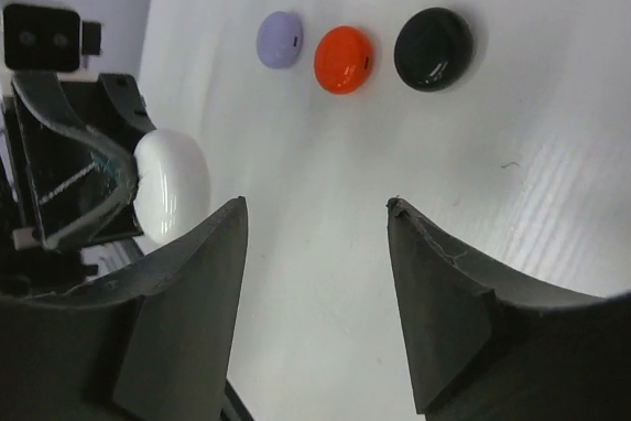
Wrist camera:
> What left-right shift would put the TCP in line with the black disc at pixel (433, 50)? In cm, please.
Close to 6.5 centimetres right.
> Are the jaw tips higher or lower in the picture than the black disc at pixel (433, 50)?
The jaw tips are lower in the picture.
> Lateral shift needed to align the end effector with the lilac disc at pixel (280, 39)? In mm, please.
Looks like 32 millimetres left.
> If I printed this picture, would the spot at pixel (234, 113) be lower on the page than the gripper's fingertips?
No.
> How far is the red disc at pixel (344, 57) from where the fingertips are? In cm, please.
roughly 17.3 centimetres
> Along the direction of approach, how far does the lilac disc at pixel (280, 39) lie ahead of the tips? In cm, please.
22.0 centimetres in the pointing direction.
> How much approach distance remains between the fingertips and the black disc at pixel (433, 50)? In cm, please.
Approx. 12.0 centimetres.
